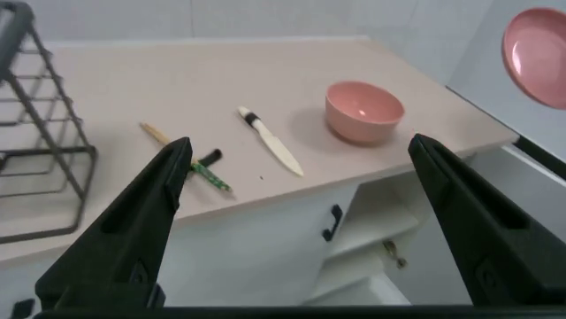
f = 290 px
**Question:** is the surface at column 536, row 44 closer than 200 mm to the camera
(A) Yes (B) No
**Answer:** B

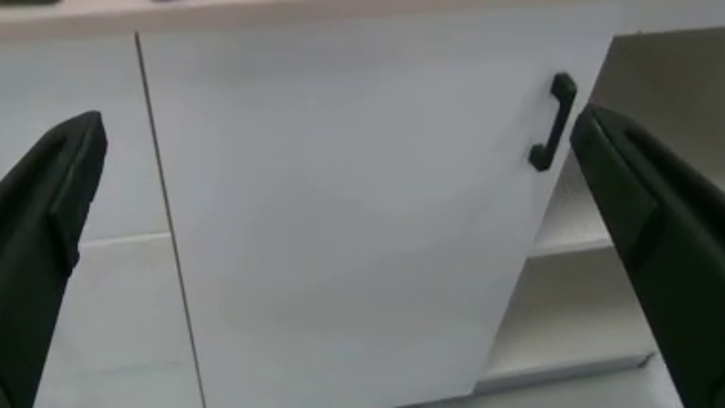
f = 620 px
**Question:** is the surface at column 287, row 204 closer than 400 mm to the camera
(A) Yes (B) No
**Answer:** B

